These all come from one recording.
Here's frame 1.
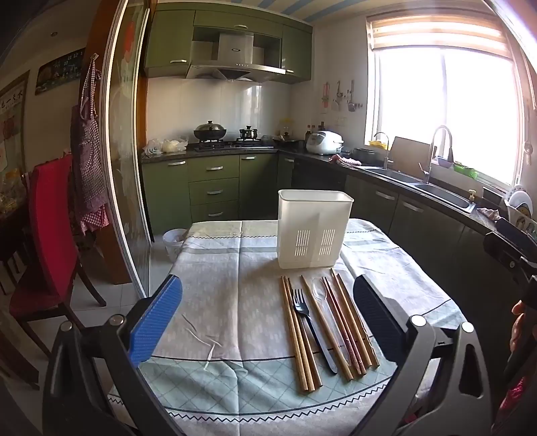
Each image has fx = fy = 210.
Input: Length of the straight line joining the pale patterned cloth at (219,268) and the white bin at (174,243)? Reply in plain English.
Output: Around 120.6 centimetres, point to point.
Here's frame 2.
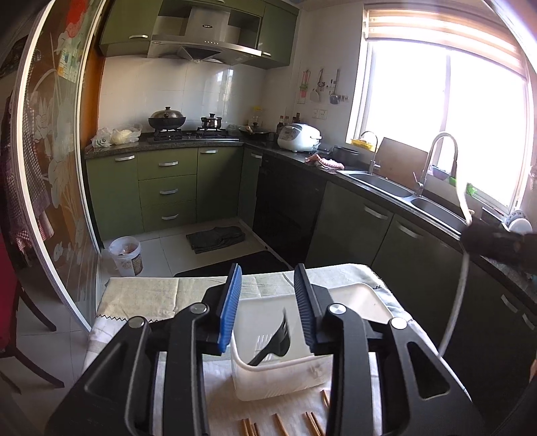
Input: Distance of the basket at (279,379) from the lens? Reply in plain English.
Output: I'd estimate 13.3 centimetres.
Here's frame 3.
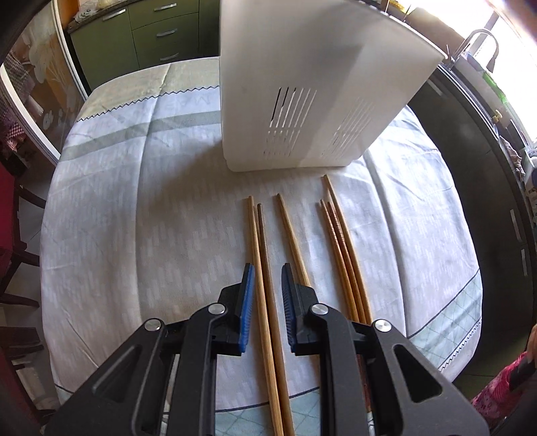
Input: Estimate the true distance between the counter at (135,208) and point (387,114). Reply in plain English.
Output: Roughly 22.8 centimetres.
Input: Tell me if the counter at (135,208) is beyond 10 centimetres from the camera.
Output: Yes
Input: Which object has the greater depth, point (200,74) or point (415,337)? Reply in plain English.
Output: Point (200,74).
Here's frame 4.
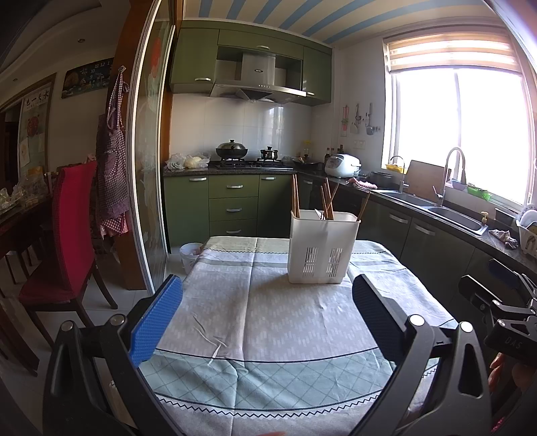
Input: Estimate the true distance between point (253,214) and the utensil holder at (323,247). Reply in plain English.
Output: Roughly 163.4 centimetres in a straight line.
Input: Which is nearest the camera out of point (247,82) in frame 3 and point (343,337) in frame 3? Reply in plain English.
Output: Point (343,337) in frame 3, by the look of it.
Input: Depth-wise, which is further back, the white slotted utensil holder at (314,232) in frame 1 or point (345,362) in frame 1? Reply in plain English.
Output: The white slotted utensil holder at (314,232) in frame 1 is deeper.
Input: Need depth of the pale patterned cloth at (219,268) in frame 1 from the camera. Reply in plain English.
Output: That's 43.0 centimetres.
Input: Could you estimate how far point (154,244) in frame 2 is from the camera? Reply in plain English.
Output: Maybe 153.3 centimetres.
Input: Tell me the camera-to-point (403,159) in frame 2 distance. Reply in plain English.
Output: 110.2 centimetres.
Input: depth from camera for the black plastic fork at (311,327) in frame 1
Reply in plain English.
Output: 29.2 centimetres or so.
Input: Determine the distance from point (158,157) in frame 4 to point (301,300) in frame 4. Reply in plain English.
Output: Somewhere around 156.6 centimetres.
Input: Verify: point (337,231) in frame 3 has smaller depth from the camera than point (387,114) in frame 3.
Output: No
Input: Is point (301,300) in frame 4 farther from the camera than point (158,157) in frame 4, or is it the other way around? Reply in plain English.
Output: I'd go with point (158,157) in frame 4.
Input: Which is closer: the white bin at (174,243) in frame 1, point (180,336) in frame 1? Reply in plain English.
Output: Point (180,336) in frame 1 sits closer.
